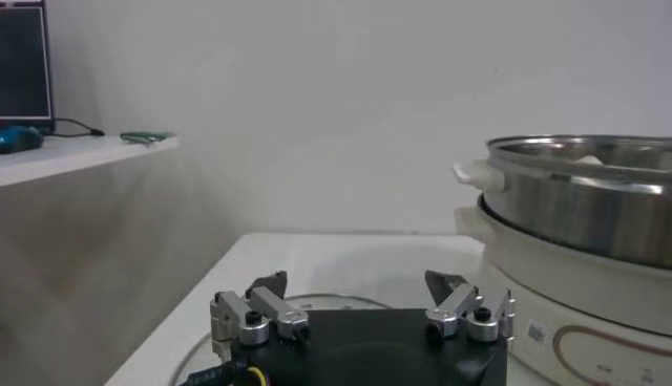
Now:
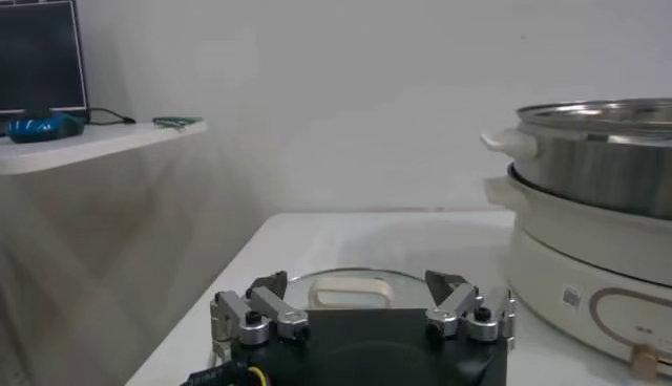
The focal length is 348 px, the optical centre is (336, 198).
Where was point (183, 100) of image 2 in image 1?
[156, 113]
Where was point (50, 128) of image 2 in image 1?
[4, 142]
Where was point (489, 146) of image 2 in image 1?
[459, 179]
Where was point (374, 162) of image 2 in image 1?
[349, 183]
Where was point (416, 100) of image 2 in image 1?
[392, 124]
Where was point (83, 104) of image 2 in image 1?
[48, 114]
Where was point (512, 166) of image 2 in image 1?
[482, 197]
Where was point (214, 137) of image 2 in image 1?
[187, 153]
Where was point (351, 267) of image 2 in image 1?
[321, 293]
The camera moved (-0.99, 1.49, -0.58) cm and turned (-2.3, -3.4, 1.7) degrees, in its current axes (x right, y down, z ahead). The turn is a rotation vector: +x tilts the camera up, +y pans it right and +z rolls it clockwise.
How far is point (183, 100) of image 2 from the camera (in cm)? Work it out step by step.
Same point in image 1: (156, 113)
Lens distortion: small
Corrected for the turn = (156, 113) rotated by (2.3, 3.4, -1.7) degrees = (177, 106)
Disparity in x = 177 - 183 = -6 px, too small to triangulate
Depth ~ 73.0 cm
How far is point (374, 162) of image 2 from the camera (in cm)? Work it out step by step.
Same point in image 1: (349, 183)
Lens distortion: small
Corrected for the turn = (349, 183) rotated by (2.3, 3.4, -1.7) degrees = (369, 168)
Disparity in y = 168 - 162 = 6 px, too small to triangulate
Depth ~ 71.5 cm
